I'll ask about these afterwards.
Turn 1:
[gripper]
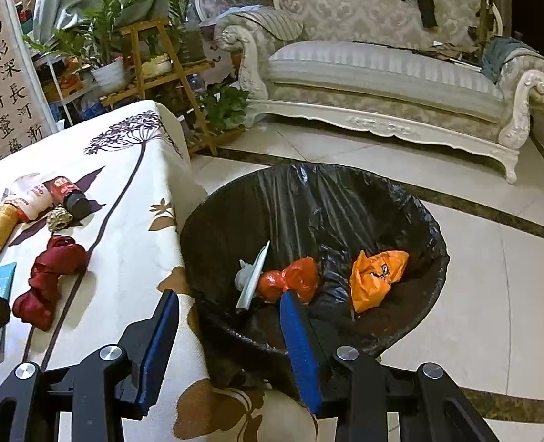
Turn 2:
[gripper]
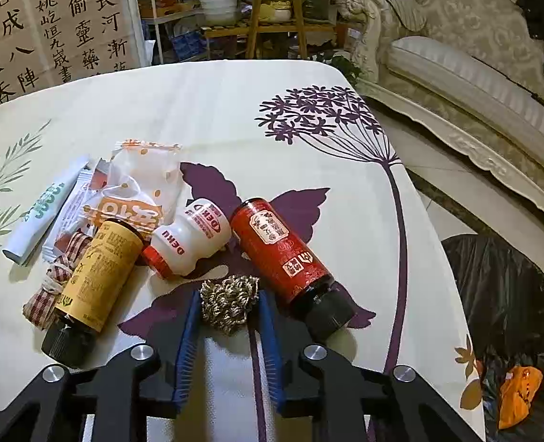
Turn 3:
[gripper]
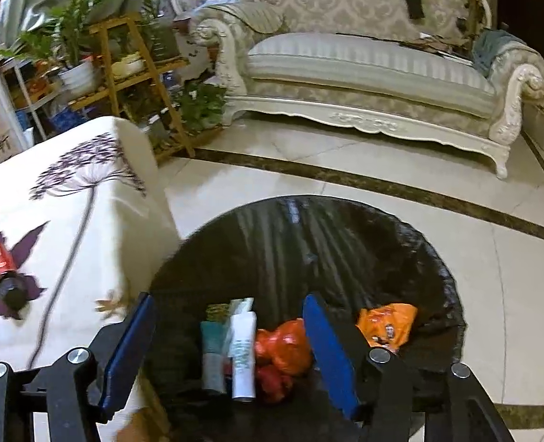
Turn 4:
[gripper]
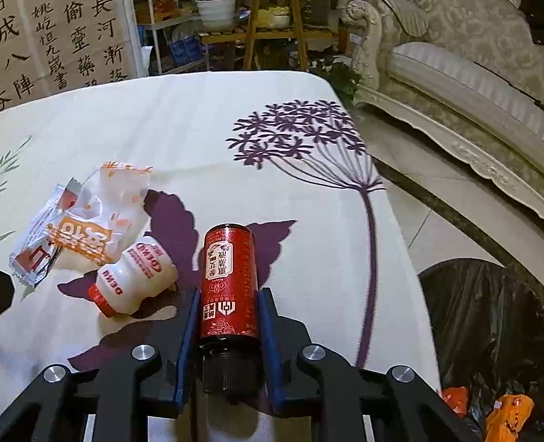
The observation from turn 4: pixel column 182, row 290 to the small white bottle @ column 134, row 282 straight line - 0.027 m
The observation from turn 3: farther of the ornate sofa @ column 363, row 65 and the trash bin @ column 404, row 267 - The ornate sofa
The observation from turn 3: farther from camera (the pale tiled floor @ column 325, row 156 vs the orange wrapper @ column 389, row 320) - The pale tiled floor
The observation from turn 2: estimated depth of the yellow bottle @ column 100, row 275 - 0.109 m
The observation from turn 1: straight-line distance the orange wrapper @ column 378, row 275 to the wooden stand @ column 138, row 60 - 1.230 m
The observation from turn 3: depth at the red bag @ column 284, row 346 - 0.257 m
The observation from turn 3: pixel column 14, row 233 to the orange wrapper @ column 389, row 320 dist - 0.368 m
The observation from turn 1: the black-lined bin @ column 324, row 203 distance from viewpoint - 0.375 m
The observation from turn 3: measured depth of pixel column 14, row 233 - 0.195 m
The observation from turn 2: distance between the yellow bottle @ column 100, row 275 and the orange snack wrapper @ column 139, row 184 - 0.061 m
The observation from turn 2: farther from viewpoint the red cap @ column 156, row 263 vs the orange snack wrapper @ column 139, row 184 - The orange snack wrapper
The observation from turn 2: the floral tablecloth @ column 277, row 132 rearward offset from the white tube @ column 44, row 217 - 0.073 m
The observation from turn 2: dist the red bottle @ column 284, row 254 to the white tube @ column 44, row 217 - 0.147 m
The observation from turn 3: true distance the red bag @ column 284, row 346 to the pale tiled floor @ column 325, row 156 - 1.222 m
